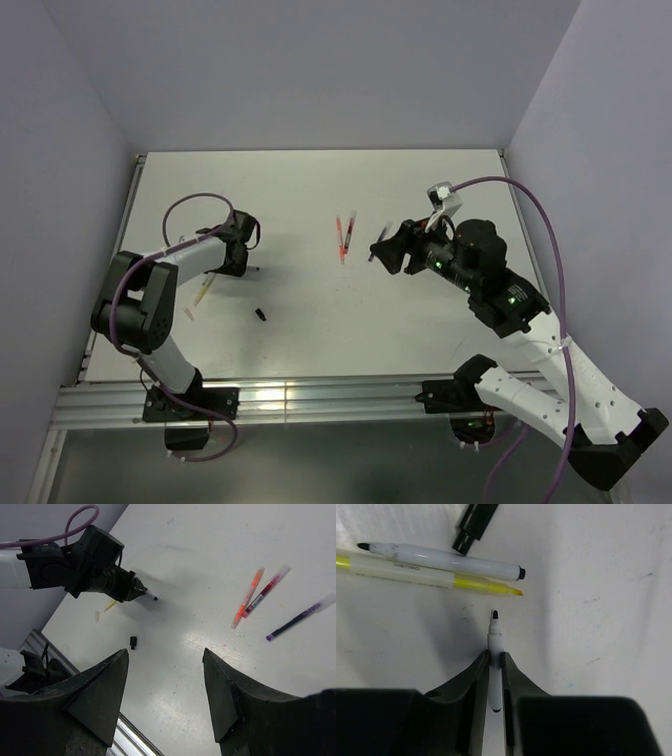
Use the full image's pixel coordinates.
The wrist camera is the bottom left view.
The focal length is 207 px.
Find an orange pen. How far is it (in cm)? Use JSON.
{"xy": [247, 598], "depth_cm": 44.0}
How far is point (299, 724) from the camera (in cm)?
4.3
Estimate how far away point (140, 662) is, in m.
0.503
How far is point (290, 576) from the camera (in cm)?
42.3
